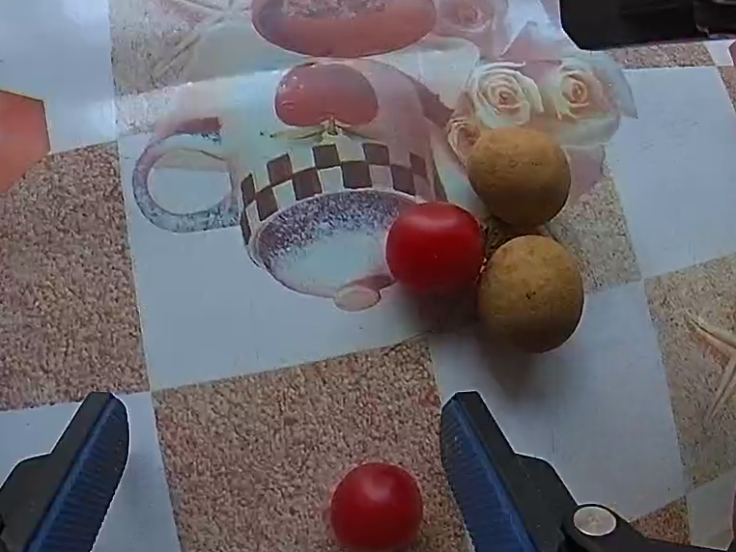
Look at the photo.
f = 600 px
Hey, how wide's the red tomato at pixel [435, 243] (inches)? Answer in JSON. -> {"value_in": 0.9}
